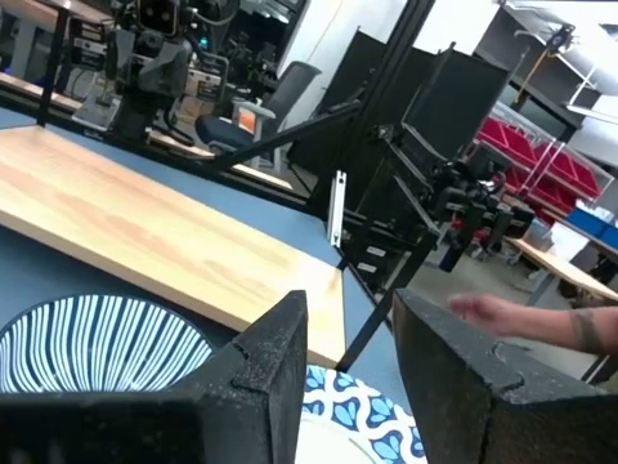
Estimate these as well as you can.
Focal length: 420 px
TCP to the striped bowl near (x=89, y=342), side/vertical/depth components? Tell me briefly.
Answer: 14.8 cm left, 9.3 cm down and 12.1 cm forward to reach the striped bowl near (x=89, y=342).
